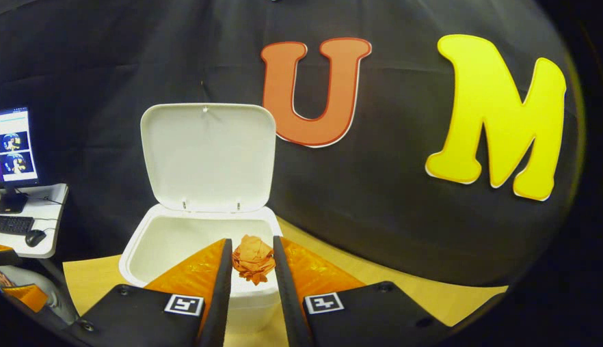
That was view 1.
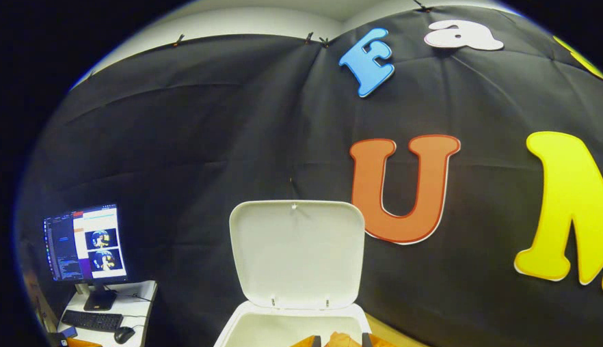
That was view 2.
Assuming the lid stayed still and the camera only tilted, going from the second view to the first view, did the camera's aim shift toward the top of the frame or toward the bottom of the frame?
Toward the bottom of the frame.
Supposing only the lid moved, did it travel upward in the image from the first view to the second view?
No.
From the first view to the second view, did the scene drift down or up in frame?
Down.
